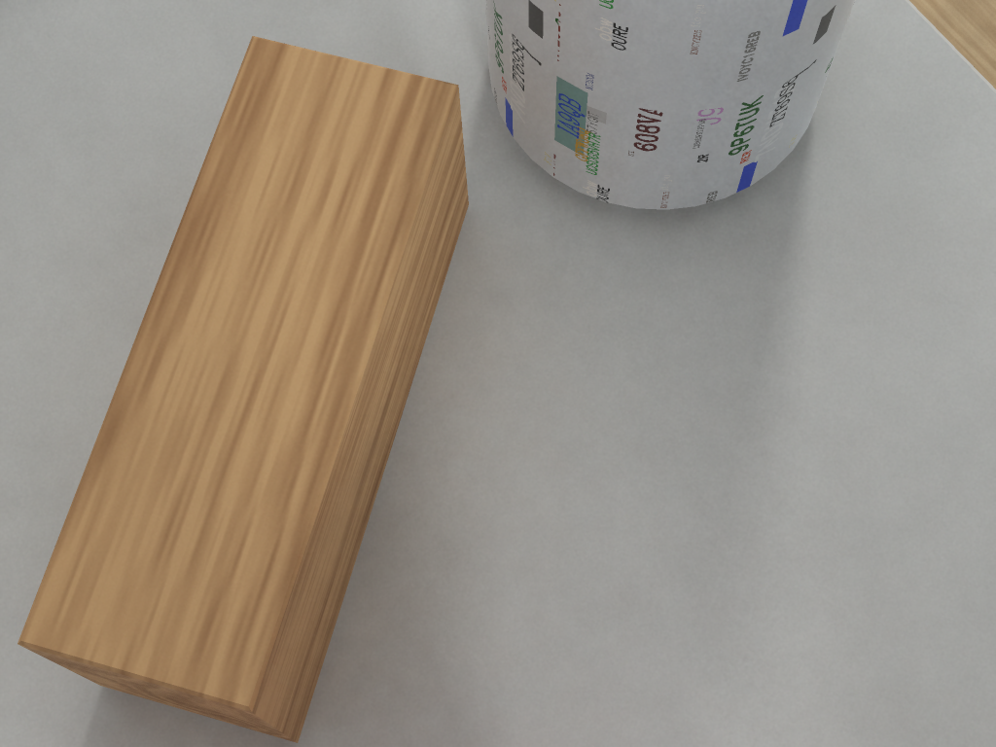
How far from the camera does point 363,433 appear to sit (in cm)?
28.0

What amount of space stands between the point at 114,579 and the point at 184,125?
0.129 metres

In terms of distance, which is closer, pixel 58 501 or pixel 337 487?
pixel 337 487

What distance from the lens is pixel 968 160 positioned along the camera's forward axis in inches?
13.25

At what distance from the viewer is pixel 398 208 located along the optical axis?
27.6 cm

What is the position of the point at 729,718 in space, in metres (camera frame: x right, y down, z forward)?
(0.046, 0.069, 0.296)

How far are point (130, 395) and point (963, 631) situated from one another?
0.561 feet

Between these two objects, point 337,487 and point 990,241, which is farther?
point 990,241

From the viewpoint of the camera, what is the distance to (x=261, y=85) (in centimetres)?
28.5

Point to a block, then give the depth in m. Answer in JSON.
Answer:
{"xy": [262, 394], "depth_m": 0.264}

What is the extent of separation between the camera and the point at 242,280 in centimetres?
27.2

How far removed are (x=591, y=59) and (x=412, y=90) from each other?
35 mm

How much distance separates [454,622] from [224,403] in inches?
2.85

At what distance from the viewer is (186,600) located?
0.252m

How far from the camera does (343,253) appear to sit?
0.273 m

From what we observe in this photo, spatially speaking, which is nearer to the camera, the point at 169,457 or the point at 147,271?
the point at 169,457

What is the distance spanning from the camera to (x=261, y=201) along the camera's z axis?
0.277 meters

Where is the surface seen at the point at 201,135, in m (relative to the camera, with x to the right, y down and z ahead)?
(-0.068, -0.055, 0.342)
